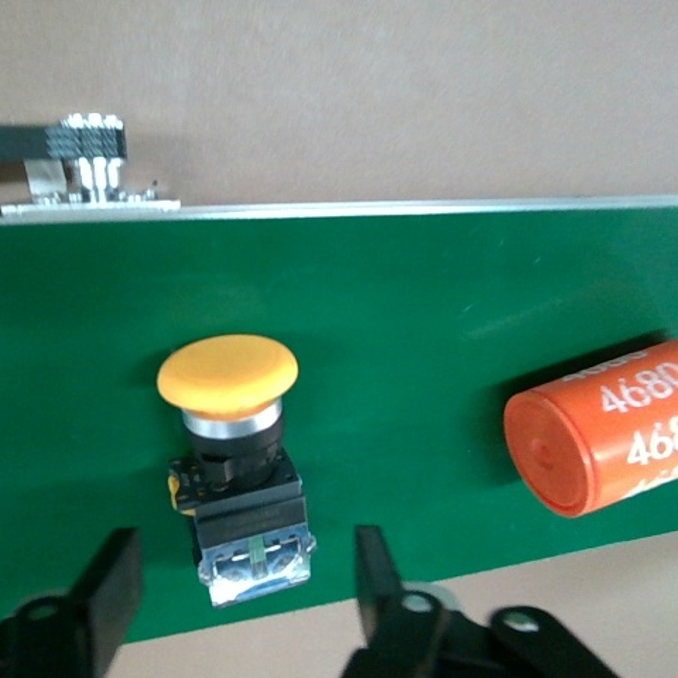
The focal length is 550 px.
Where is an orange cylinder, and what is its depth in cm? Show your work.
Location: (622, 427)
Edges: (607, 360), (654, 486)
Span in pixels = sqrt((654 - 607)^2 + (486 - 360)^2) = 134 px
True span ≈ 4.4 cm
Depth = focal length * true span / span in pixels = 550 * 4.4 / 134 = 18.1 cm
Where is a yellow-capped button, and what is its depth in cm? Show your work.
Location: (226, 377)
Edges: (158, 377), (295, 377)
Span in pixels = 295 - 158 = 137 px
True span ≈ 3.9 cm
Depth = focal length * true span / span in pixels = 550 * 3.9 / 137 = 15.7 cm
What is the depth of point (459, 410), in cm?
19.6
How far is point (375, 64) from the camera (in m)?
0.221
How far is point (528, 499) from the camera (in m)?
0.219
